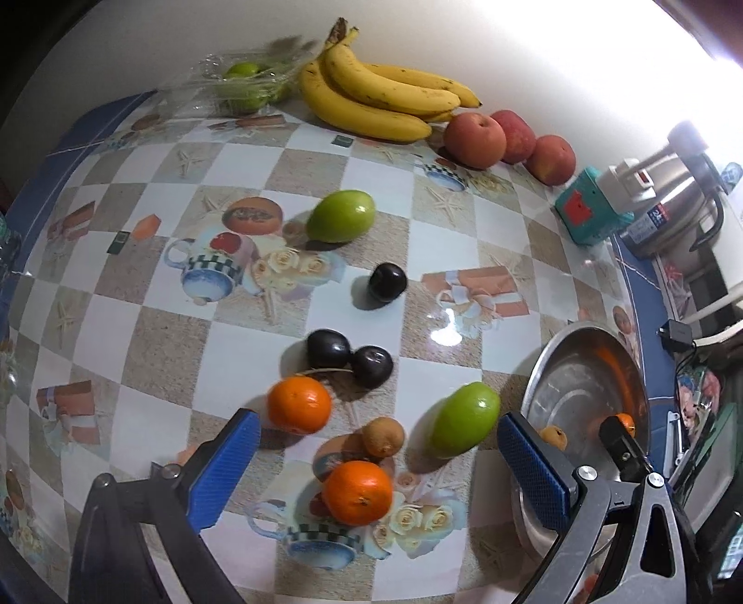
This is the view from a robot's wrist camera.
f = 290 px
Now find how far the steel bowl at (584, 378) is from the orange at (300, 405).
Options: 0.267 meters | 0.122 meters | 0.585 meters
0.267 meters
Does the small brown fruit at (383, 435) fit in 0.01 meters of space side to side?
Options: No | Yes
No
